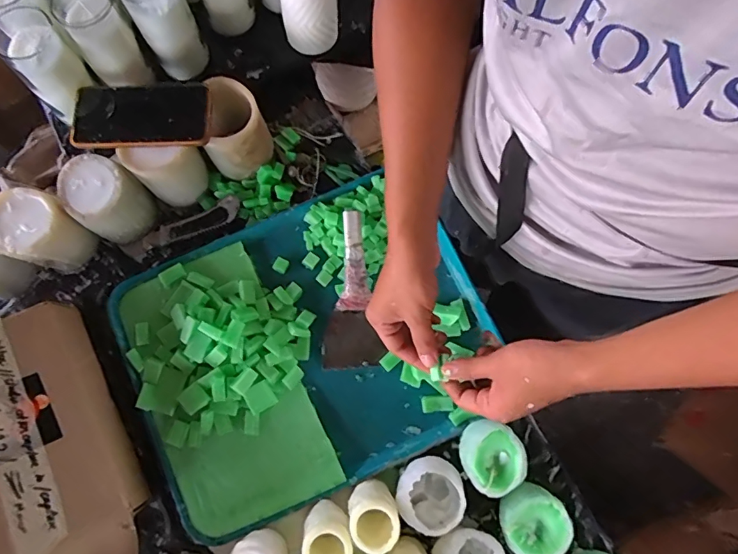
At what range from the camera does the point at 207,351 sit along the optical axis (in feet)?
1.83

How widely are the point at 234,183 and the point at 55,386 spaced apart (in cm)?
32.5

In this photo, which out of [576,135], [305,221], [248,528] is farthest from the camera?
[305,221]

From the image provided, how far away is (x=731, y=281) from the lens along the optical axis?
18.18 inches

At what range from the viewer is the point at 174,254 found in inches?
24.10

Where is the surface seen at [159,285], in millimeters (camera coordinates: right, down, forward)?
(-271, 11, 592)

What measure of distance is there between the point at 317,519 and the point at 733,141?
18.72 inches

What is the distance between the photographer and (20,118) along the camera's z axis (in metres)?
1.19

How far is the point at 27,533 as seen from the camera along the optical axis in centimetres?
44.2

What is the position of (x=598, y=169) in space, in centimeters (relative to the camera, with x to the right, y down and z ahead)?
(15.6, -7.4, 34.4)

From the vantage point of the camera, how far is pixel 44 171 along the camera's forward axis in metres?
0.96

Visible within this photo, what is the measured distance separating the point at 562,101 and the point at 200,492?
539 mm

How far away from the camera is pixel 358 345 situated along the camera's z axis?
0.61 meters

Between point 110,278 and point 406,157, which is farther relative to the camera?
point 110,278

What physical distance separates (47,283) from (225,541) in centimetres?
39.9

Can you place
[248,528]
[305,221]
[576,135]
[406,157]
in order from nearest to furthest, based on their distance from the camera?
1. [576,135]
2. [406,157]
3. [248,528]
4. [305,221]

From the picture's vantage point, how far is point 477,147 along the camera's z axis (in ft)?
1.53

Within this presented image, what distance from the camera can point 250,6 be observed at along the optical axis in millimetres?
603

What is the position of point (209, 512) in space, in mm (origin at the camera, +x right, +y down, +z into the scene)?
(-188, 276, 544)

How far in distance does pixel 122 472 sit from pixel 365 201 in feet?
1.43

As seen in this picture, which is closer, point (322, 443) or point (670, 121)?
point (670, 121)

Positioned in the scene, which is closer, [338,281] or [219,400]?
[219,400]

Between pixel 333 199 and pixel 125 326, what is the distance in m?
0.31
